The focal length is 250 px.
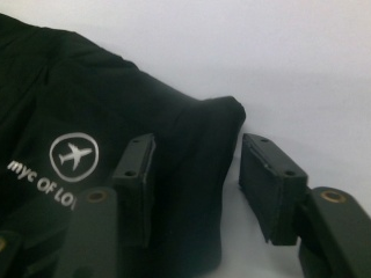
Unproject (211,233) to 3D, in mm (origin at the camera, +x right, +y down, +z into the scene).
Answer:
(9, 33, 88)

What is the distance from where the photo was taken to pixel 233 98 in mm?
125

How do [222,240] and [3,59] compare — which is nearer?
[222,240]

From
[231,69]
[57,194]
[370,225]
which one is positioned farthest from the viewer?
[231,69]

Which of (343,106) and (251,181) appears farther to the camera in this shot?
(343,106)

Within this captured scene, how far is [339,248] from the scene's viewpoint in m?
0.053

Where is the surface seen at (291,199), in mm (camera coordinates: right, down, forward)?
(29, 17, 71)

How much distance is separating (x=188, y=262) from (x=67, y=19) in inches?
8.40

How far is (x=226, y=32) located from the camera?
166mm

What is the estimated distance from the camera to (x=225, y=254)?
0.311 ft

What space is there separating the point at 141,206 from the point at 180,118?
56 mm

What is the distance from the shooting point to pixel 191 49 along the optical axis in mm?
163

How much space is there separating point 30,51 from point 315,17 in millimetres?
196

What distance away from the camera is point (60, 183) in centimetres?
11.8

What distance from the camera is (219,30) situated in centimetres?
16.8

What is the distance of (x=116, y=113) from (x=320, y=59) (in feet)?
0.381

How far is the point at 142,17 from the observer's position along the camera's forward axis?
191 mm
